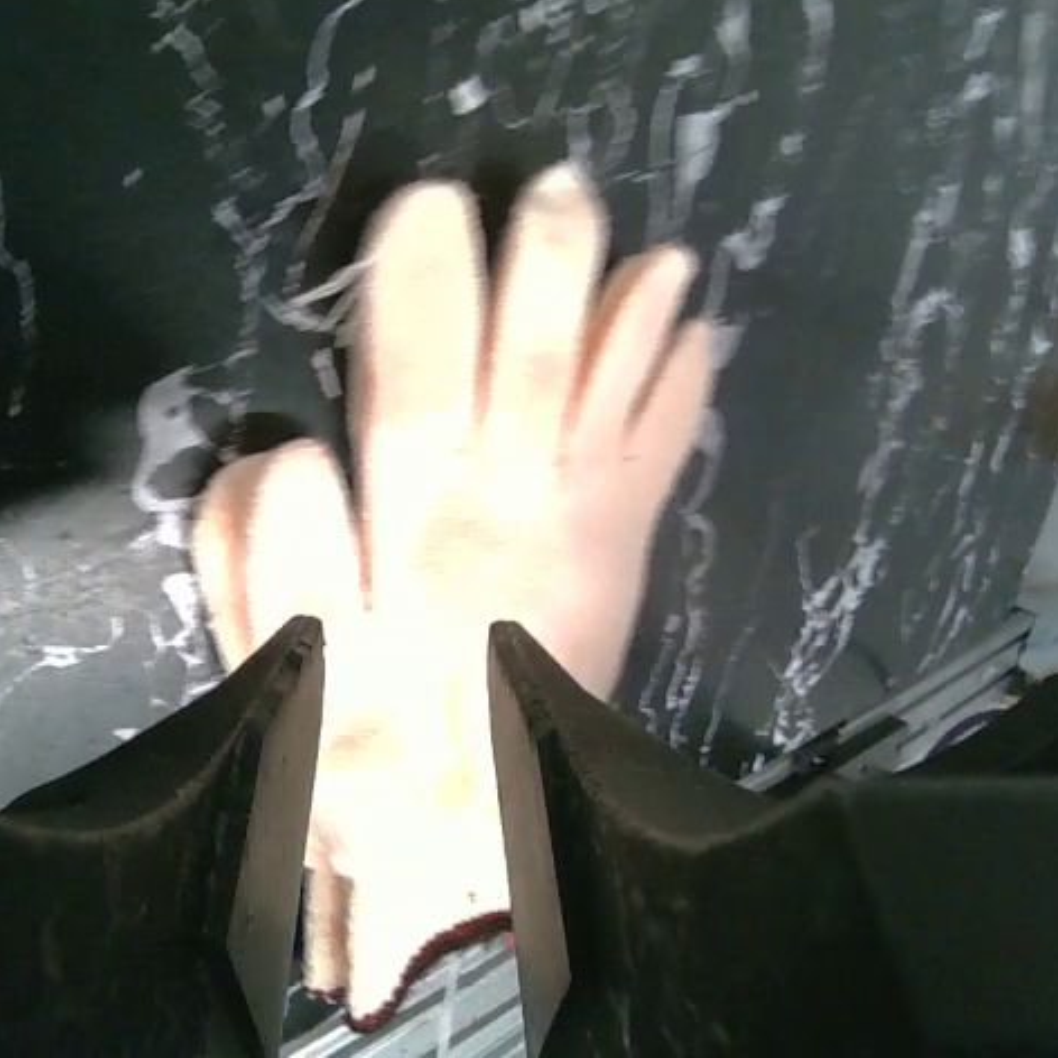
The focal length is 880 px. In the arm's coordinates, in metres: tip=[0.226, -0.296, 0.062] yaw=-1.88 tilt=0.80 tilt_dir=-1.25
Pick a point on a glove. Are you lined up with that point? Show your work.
Glove: pixel (523, 418)
Going straight down, the gripper lands at: (274, 552)
Offset right in the image ~ 0.066 m
Offset up in the image ~ 0.016 m
Image right, in the arm's axes = (cos(yaw), sin(yaw)) = (cos(-1.88), sin(-1.88)) = (-0.304, -0.953)
Image up, in the arm's axes = (-sin(yaw), cos(yaw)) = (0.953, -0.304)
Move = offset right * image right + offset up * image up = 0.066 * (-0.304, -0.953) + 0.016 * (0.953, -0.304) = (-0.005, -0.068) m
New position = tip + move = (0.226, -0.296) + (-0.005, -0.068) = (0.221, -0.364) m
Distance to move = sqrt((-0.005)**2 + (-0.068)**2) = 0.068 m
Lined up (within 0.02 m)? 0.068 >= 0.02, so no
